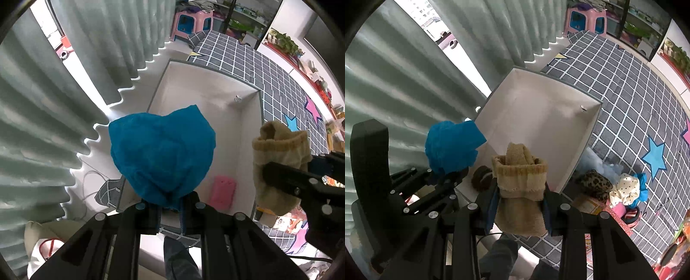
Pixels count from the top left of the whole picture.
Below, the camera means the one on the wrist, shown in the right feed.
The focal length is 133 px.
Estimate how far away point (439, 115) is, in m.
0.707
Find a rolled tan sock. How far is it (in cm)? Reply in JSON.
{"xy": [519, 179], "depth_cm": 9.4}
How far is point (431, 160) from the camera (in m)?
0.138
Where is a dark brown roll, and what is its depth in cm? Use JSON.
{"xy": [481, 179], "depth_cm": 26.7}
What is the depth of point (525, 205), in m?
0.097
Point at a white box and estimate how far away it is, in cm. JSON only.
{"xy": [539, 102], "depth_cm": 32.3}
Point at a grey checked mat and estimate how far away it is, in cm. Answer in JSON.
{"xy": [625, 90], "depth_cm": 27.7}
